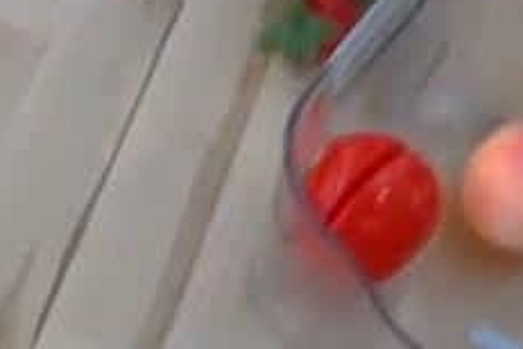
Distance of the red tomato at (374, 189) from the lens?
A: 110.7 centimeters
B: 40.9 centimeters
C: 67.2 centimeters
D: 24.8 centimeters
D

